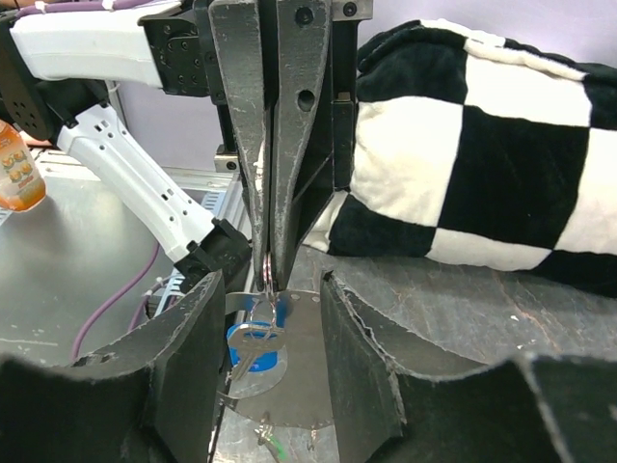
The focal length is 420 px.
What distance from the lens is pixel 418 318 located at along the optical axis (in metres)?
0.605

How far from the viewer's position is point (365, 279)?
65.1 cm

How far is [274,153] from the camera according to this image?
17.7 cm

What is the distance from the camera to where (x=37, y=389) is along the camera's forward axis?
0.117 ft

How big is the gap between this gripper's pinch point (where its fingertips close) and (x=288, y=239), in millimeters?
33

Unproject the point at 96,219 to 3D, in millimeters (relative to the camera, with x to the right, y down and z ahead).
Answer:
(-376, -22, 711)

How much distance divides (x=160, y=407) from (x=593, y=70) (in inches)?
24.64

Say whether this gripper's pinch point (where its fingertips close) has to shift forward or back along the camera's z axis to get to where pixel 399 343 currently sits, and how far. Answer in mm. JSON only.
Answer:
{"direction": "back", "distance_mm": 65}

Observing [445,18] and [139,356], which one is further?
[445,18]

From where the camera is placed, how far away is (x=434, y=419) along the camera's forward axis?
0.050 metres

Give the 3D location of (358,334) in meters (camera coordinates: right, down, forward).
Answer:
(0.010, 0.022, 0.089)

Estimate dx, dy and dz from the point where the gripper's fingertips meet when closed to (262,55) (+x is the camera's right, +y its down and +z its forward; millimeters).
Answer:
(-6, -92, 26)

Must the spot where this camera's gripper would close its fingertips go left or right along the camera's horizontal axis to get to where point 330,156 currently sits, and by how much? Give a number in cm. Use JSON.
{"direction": "right", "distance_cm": 2.4}

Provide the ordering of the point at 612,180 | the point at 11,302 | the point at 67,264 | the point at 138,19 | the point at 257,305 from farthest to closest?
the point at 67,264, the point at 11,302, the point at 612,180, the point at 138,19, the point at 257,305

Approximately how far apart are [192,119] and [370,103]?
1.155ft

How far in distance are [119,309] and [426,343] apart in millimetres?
589

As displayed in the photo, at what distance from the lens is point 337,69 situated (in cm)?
20.7

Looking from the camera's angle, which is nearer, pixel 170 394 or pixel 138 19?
pixel 170 394

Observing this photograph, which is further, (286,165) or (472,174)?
(472,174)

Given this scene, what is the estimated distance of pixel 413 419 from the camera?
0.175 ft

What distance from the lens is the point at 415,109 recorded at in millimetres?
532

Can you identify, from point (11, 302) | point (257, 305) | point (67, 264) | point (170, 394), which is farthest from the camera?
point (67, 264)

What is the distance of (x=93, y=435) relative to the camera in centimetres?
4.6

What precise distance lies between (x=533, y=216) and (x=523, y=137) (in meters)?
0.100

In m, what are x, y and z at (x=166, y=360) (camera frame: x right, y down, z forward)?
(-0.025, 0.022, 0.071)

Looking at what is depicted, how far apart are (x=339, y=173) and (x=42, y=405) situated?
0.202 m
